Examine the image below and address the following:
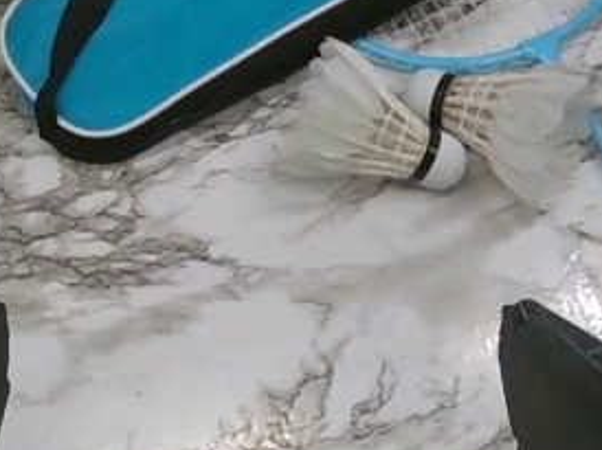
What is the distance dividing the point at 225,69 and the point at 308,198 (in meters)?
0.072

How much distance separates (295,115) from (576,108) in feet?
0.439

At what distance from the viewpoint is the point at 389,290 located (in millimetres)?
392

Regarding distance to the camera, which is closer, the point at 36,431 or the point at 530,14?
the point at 36,431

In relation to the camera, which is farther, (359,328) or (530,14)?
(530,14)

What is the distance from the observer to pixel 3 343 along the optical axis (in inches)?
5.67

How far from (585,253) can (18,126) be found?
11.00 inches

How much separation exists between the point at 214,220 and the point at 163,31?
94 millimetres

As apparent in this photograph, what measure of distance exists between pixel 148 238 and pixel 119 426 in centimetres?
8.7

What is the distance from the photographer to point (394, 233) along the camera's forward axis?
1.314 ft

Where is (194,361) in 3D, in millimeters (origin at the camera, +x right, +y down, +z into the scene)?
(-48, 61, 385)

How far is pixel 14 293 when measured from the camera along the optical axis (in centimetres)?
39.7

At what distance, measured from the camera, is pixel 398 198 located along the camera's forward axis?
1.332ft

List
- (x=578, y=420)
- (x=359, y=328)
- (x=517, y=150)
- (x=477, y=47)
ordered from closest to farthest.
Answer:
(x=578, y=420)
(x=517, y=150)
(x=359, y=328)
(x=477, y=47)

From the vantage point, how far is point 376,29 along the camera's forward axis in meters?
0.431

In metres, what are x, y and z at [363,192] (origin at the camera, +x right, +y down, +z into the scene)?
(0.029, -0.016, 0.408)

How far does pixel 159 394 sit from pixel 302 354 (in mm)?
65

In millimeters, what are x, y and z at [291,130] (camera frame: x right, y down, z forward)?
(-5, -46, 420)

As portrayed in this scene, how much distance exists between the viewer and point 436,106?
0.394m

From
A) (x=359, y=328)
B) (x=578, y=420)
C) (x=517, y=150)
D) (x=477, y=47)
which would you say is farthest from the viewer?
(x=477, y=47)

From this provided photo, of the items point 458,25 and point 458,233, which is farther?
point 458,25

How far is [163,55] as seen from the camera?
16.01 inches

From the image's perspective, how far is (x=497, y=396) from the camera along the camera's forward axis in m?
0.375
